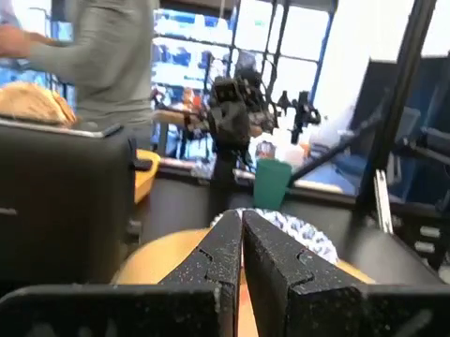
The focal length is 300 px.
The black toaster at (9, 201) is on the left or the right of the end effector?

Left

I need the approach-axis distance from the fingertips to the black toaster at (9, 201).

Around 16.5 cm

